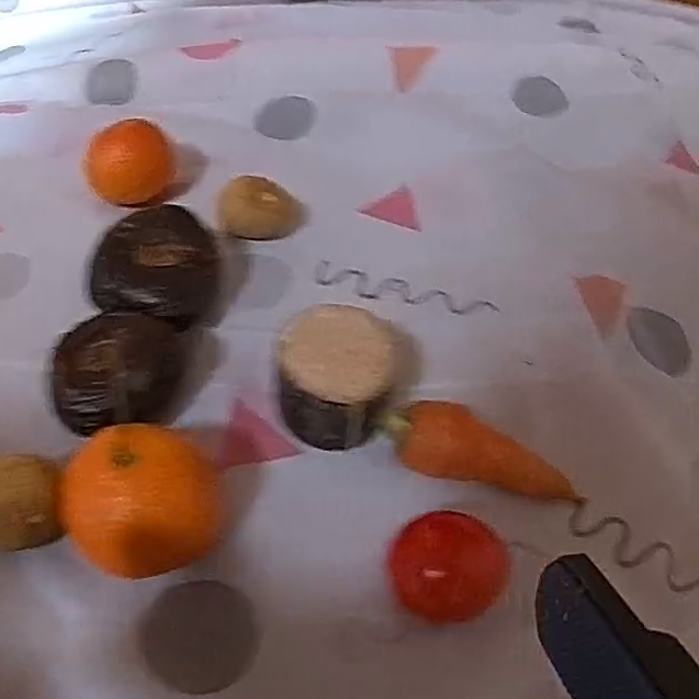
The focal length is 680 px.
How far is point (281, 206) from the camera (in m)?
0.259
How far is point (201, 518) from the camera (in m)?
0.162
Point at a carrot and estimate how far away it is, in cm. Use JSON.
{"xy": [442, 441], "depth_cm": 18.2}
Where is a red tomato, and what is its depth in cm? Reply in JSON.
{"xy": [449, 564], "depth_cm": 15.3}
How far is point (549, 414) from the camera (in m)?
0.201
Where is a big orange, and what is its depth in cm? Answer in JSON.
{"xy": [138, 491], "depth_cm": 15.7}
